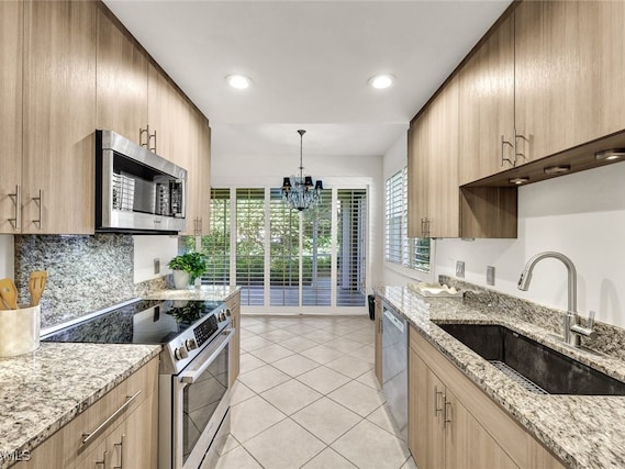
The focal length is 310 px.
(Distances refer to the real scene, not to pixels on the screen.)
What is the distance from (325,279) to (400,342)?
3178 millimetres

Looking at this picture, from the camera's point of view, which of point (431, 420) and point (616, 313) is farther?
point (431, 420)

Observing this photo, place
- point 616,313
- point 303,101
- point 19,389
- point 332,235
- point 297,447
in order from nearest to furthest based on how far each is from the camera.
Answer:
point 19,389, point 616,313, point 297,447, point 303,101, point 332,235

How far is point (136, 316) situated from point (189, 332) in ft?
1.50

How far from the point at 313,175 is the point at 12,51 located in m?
4.29

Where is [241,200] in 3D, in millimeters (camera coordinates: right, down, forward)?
(-1190, -567, 5149)

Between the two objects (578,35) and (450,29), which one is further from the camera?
(450,29)

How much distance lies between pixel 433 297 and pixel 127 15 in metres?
2.57

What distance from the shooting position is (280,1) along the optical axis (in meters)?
1.40

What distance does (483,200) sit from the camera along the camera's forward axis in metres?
1.96

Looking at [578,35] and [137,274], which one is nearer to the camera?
[578,35]

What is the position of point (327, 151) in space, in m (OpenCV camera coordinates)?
(0.24, -1.31, 4.89)

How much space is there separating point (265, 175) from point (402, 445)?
4129 mm

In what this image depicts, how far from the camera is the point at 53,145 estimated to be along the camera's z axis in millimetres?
1170

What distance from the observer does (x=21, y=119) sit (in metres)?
1.04

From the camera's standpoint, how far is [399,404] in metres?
2.08

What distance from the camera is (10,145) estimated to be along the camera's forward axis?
3.27 feet

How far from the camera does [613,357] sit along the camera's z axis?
1234mm

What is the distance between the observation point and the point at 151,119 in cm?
187

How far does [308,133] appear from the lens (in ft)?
13.3

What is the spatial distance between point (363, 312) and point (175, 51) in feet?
14.7

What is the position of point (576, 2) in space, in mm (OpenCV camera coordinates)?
(886, -780, 1066)

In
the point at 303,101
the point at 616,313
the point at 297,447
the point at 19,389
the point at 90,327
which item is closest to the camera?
the point at 19,389
